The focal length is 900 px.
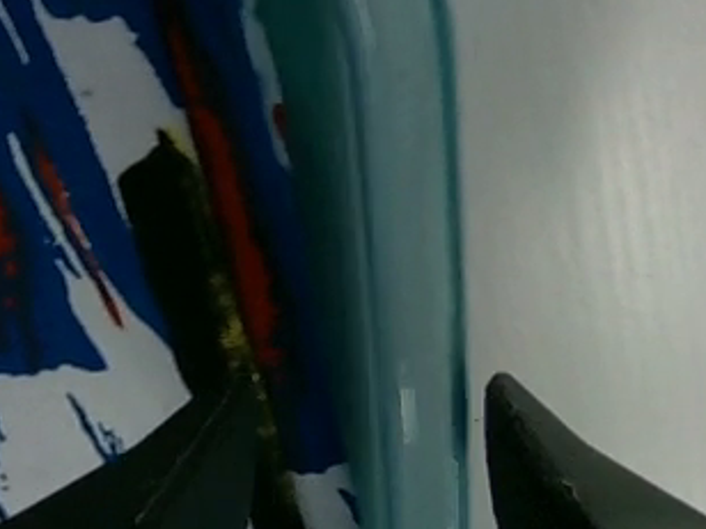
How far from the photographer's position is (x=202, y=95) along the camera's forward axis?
171mm

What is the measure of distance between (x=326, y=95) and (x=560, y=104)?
0.171ft

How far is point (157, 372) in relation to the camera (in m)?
0.198

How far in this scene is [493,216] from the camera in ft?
0.699

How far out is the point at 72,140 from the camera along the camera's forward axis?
178mm

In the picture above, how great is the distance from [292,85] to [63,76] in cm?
5.2

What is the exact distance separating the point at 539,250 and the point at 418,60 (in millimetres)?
54

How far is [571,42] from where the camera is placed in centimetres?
19.3

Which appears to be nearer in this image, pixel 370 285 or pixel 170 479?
pixel 170 479

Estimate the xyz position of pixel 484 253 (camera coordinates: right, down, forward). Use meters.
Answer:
(0.032, -0.003, 0.217)

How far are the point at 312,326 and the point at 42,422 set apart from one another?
0.231 feet

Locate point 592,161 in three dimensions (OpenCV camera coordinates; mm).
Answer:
(54, -23, 203)

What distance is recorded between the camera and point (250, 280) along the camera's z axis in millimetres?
185

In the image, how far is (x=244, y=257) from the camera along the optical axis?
0.183 meters

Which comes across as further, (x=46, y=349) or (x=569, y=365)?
(x=569, y=365)

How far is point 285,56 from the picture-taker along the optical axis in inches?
7.86

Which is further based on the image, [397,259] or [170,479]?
[397,259]

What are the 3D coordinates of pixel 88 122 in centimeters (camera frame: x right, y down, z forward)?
(-5.2, -2.8, 17.5)

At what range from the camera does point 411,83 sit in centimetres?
20.3

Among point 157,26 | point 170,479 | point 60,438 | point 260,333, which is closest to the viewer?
point 170,479

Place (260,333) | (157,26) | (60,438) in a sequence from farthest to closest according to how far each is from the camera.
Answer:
(60,438), (260,333), (157,26)

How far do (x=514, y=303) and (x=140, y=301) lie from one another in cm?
9.1

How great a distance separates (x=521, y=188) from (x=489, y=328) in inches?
1.50
